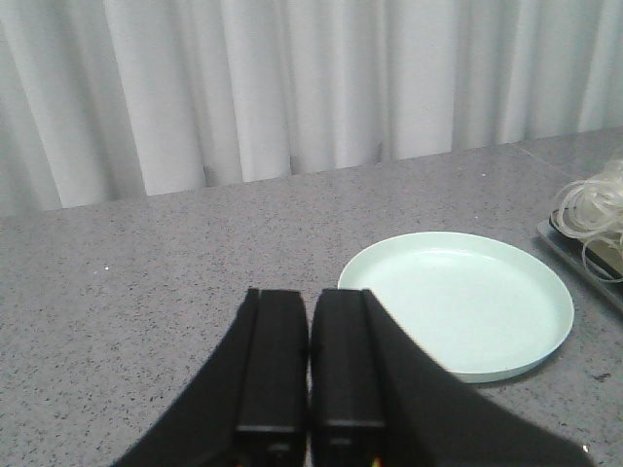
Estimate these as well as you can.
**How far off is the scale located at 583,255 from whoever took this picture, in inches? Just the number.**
15.8

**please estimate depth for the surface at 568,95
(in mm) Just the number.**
751

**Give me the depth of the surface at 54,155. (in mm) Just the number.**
623

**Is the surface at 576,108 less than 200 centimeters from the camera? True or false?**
True.

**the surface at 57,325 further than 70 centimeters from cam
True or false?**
False.

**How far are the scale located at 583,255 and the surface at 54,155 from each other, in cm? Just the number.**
61.1

